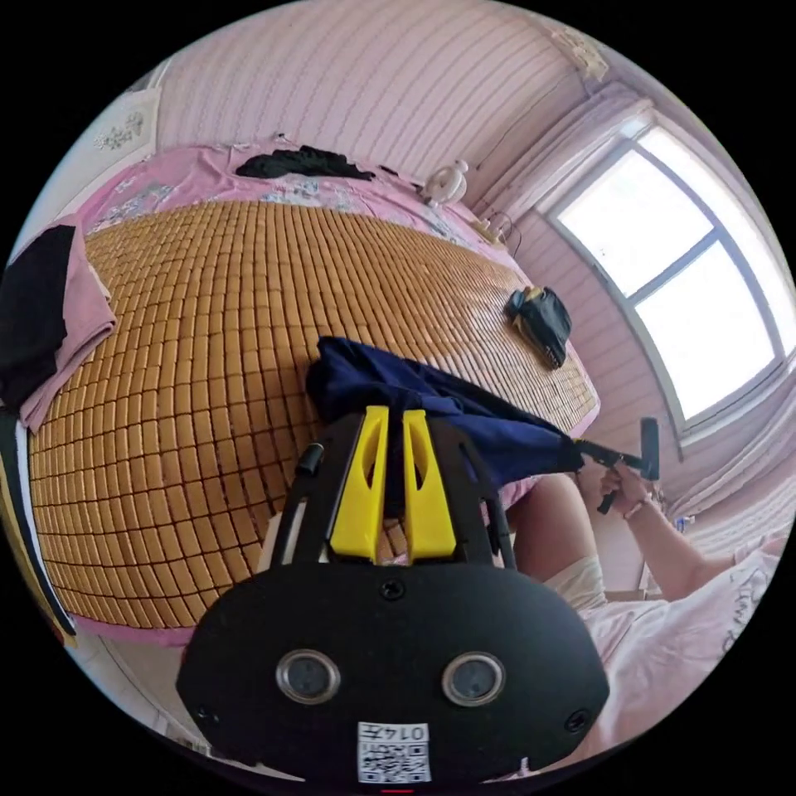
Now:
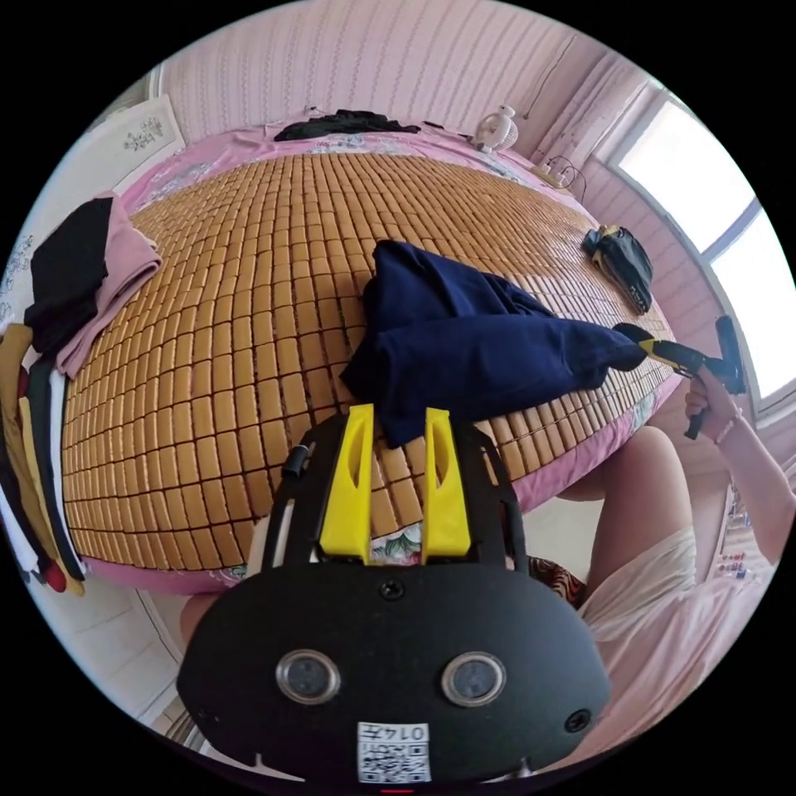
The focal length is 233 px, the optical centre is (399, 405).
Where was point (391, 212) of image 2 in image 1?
[333, 293]
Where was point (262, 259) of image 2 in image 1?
[214, 342]
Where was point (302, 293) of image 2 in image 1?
[252, 391]
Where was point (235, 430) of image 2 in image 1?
[209, 516]
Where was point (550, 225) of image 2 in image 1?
[478, 291]
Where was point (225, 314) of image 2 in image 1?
[184, 405]
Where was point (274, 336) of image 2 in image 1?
[232, 432]
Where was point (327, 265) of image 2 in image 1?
[273, 358]
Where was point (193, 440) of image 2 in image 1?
[172, 523]
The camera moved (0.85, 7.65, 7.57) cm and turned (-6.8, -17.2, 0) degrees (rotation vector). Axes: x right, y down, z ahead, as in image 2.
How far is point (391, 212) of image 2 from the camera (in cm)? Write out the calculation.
Match in image 1: (333, 293)
Lens distortion: too large to triangulate
Estimated depth ≈ 33.9 cm
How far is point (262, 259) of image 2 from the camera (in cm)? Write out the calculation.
Match in image 1: (214, 342)
Lens distortion: too large to triangulate
Estimated depth ≈ 25.5 cm
